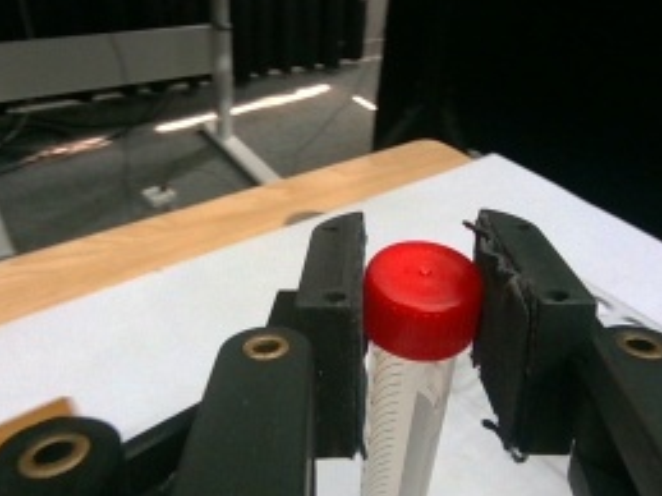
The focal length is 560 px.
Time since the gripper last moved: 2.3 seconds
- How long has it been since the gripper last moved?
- 2.3 seconds
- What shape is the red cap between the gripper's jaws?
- A short cylinder
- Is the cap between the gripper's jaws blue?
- No, it's red
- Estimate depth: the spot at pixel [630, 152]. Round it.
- 41 in
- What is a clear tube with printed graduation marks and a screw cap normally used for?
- It is used for holding and measuring samples, usually liquids.
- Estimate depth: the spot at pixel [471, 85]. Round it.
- 57 in
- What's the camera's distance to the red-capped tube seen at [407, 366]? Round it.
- 4 in
